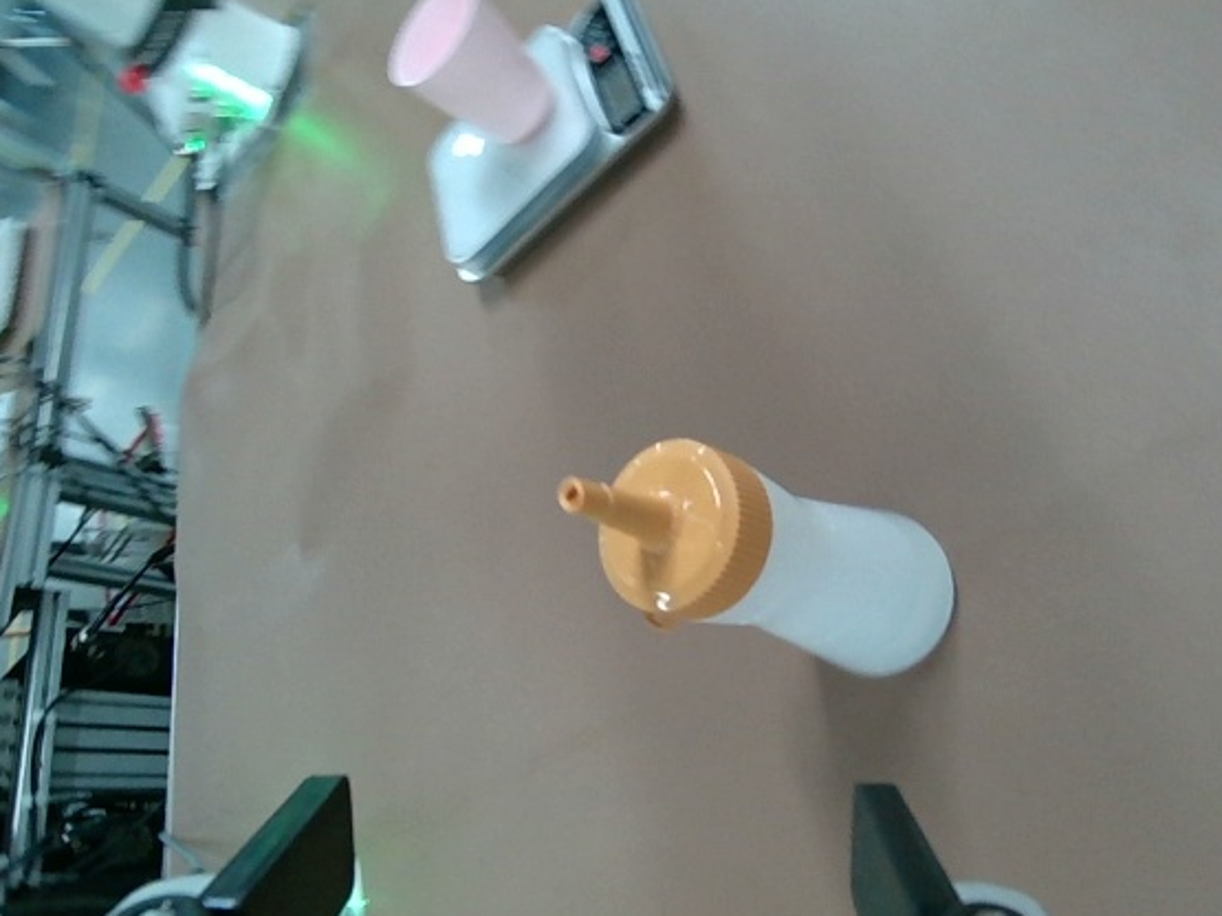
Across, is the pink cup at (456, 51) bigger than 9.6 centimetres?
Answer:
No
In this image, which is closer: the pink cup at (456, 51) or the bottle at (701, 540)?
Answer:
The bottle
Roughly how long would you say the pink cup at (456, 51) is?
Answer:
Around 4.1 inches
